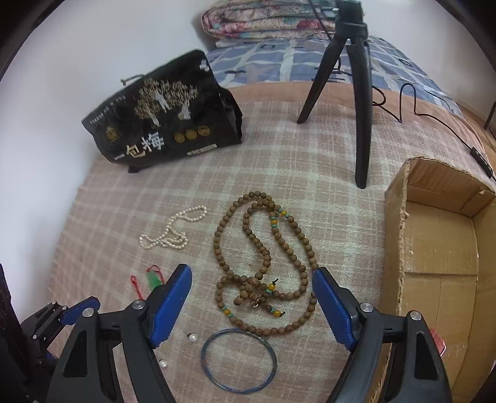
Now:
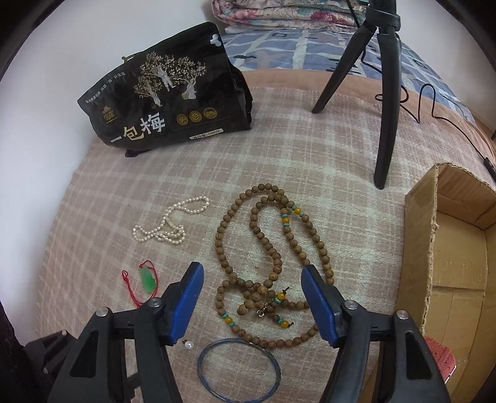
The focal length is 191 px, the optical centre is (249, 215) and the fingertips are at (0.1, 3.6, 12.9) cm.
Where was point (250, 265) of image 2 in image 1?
[244, 263]
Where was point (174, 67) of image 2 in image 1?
[169, 91]
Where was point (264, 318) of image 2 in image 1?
[259, 308]
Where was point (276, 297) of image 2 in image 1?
[267, 288]
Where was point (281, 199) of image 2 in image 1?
[269, 204]
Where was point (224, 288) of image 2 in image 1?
[222, 283]
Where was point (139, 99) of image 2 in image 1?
[139, 120]
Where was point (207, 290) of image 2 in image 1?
[208, 287]
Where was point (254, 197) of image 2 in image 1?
[245, 204]
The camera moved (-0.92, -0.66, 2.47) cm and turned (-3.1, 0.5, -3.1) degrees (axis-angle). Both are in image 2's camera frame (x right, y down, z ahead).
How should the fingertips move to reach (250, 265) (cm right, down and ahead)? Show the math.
In image 1: (244, 263)
Lens distortion: small
With the camera's turn undone = (244, 263) rotated by (3.1, -0.5, 3.1) degrees = (240, 252)
Shift in y = 252 - 265 = -13 px
Pixels from centre = 252 - 215 = 37 px
Depth = (focal length × move down - pixels from centre × move ahead) / shift = (191 × (-0.66) - 37 × 2.47) / (-13) = (-126.06 - 91.39) / (-13) = -217.45 / (-13) = 16.7 cm
Right of the camera = (x - centre x) × depth / focal length = (250 - 249) × 16.7 / 191 = 0.1 cm
Down from the camera = (y - centre y) × depth / focal length = (265 - 215) × 16.7 / 191 = 4.4 cm
Offset = (right, down, depth) - fingertips = (0.1, 4.4, 16.7) - (0.1, 3.6, 12.9) = (0.0, 0.8, 3.8) cm
If I closed now, would that point be between the fingertips? no
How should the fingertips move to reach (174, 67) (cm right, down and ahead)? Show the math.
In image 1: (169, 91)
Lens distortion: too large to triangulate
Estimated depth ≈ 14.6 cm
Right of the camera ≈ -8.0 cm
Down from the camera ≈ -15.8 cm
Offset = (right, down, depth) - fingertips = (-8.0, -15.8, 14.6) - (0.1, 3.6, 12.9) = (-8.1, -19.4, 1.7) cm
If I closed now, would that point be between the fingertips? no
